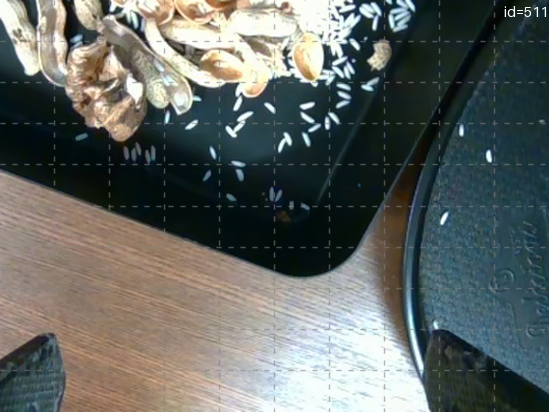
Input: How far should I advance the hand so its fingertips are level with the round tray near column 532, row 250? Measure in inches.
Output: 5.3 inches
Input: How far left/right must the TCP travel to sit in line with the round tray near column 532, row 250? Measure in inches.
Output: 5.9 inches right
